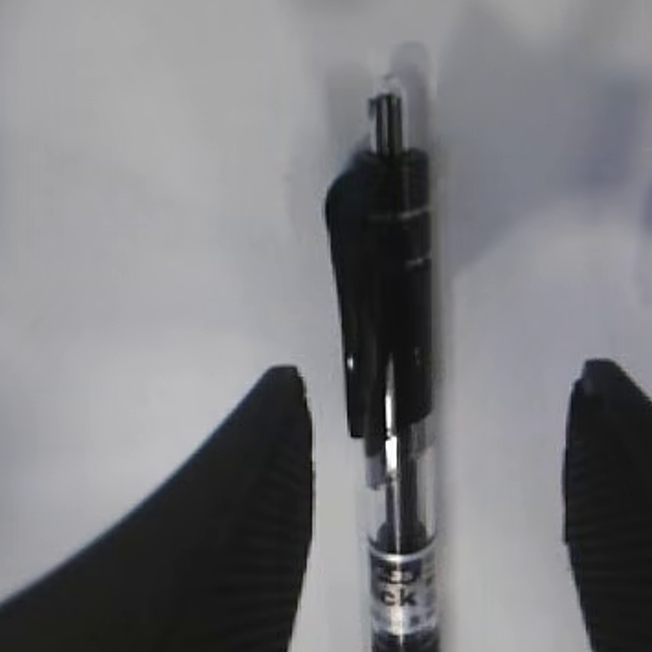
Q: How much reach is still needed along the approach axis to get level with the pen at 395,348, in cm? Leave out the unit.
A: 1.8
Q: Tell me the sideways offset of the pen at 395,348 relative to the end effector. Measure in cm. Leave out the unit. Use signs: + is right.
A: -0.5
